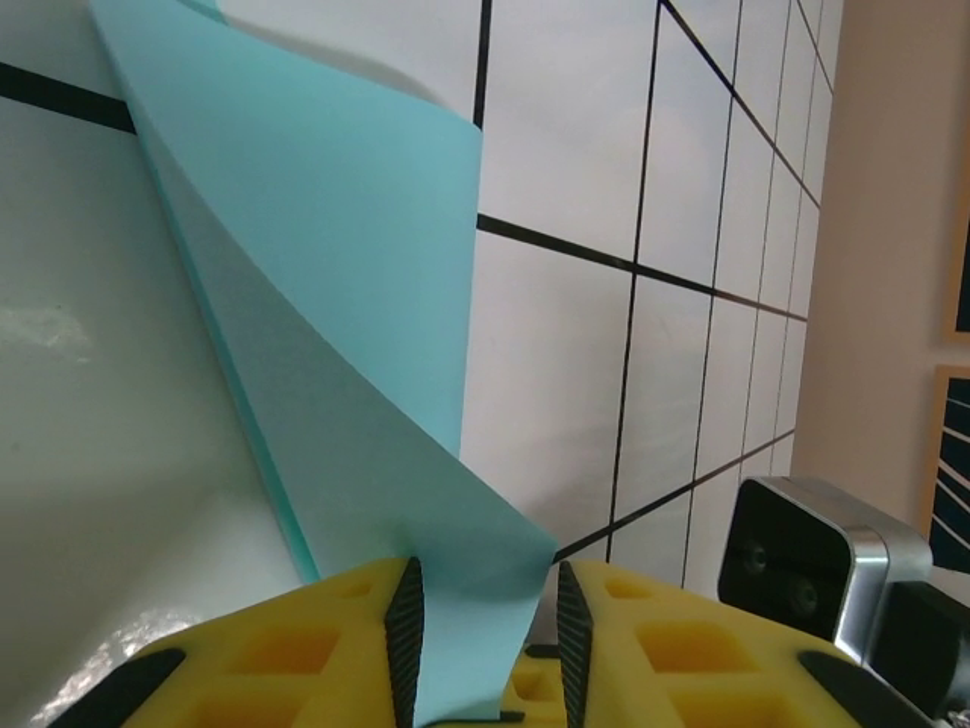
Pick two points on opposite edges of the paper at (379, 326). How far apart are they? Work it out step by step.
Real span ≈ 12.3 cm
Edge pixels: (275, 46), (508, 673)
Span in the image = sqrt((508 - 275)^2 + (673 - 46)^2) = 669 px
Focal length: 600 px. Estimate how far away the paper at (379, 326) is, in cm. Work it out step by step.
Depth = focal length * real span / span in the image = 600 * 12.3 / 669 = 11.0 cm
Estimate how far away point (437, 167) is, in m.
0.13
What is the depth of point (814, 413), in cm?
58.5
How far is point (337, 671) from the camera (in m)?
0.06
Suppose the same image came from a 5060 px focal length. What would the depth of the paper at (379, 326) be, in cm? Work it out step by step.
Depth = focal length * real span / span in the image = 5060 * 12.3 / 669 = 93.0 cm
